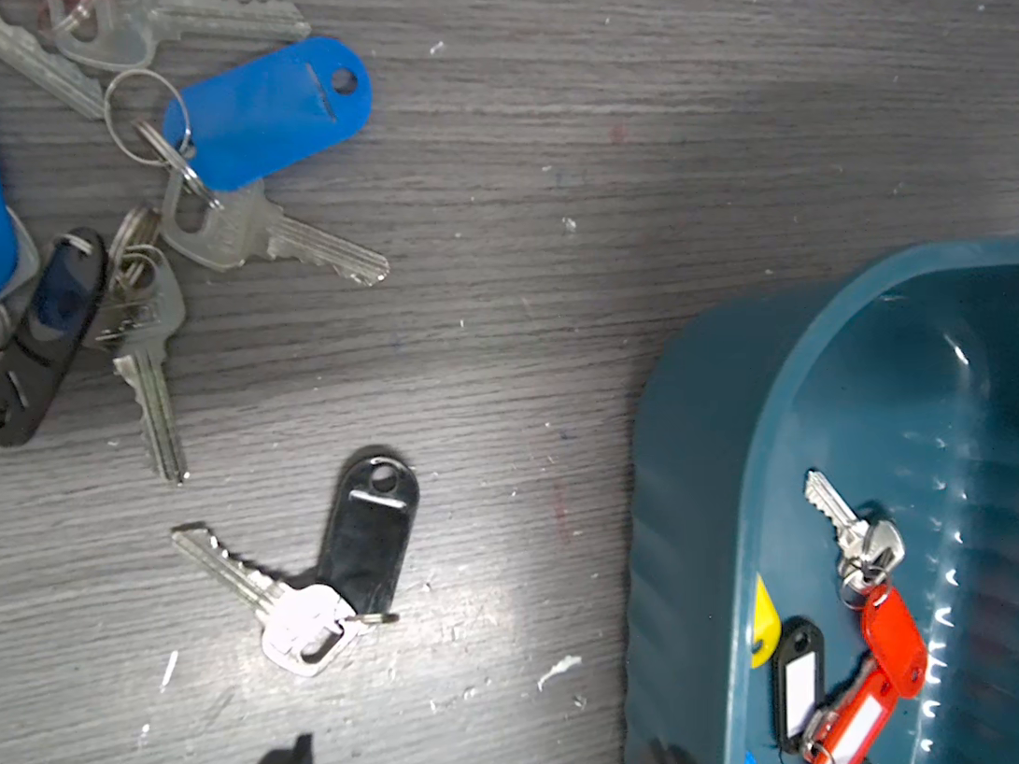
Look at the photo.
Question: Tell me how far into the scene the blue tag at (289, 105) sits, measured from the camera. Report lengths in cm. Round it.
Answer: That's 14 cm.

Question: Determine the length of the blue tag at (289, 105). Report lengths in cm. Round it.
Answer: close to 4 cm

